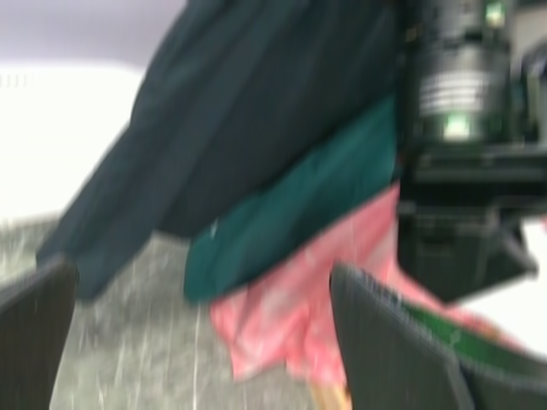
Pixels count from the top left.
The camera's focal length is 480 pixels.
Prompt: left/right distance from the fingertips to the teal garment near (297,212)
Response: Right: 9.2 cm

